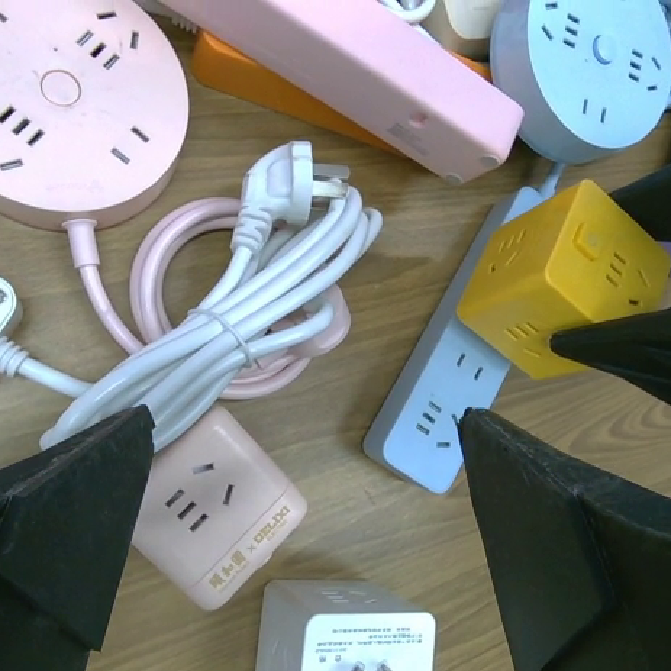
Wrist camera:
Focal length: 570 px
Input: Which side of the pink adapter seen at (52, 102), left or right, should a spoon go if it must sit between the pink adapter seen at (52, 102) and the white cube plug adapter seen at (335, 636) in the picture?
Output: right
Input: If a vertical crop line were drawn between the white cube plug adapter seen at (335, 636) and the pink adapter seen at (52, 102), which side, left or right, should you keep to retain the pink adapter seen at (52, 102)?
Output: left
